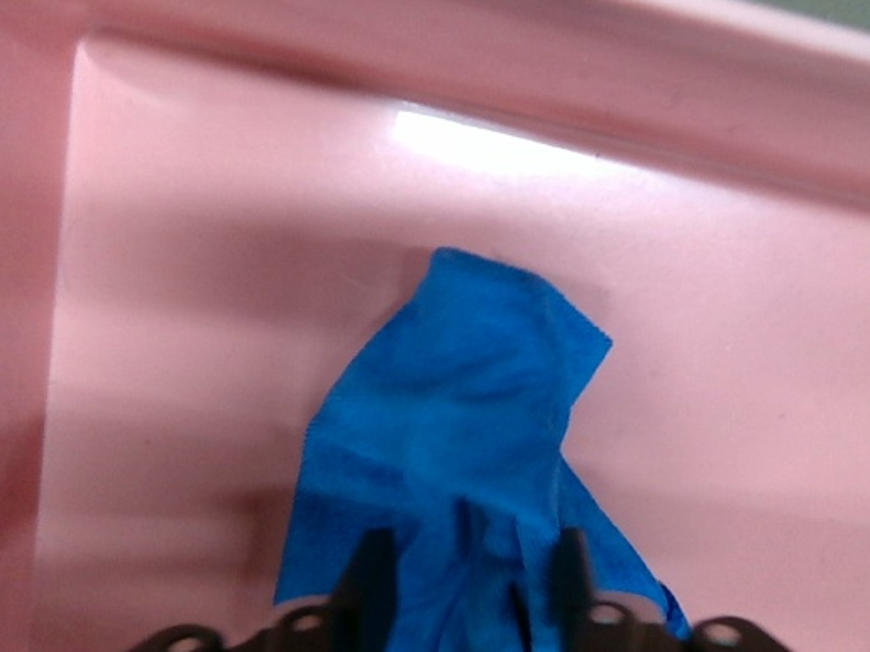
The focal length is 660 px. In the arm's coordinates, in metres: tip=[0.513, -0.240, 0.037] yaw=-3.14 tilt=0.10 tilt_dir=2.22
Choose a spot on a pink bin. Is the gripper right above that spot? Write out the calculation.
Pink bin: pixel (237, 117)
Spot straight below the gripper: (472, 562)
Gap right in the picture ≈ -0.060 m
Gap up in the picture ≈ 0.111 m
Picture right, in the arm's axes = (cos(yaw), sin(yaw)) = (cos(-3.14), sin(-3.14)) = (-1.000, -0.002)
Picture up, in the arm's axes = (-sin(yaw), cos(yaw)) = (0.002, -1.000)
Move = gap right × picture right + gap up × picture up = -0.060 × (-1.000, -0.002) + 0.111 × (0.002, -1.000) = (0.060, -0.111) m
Goal = tip + move = (0.513, -0.240) + (0.060, -0.111) = (0.573, -0.351) m
Length of the move = √(0.060² + (-0.111)²) = 0.126 m
Lined up (within 0.02 m)? 0.126 ≥ 0.02, so no
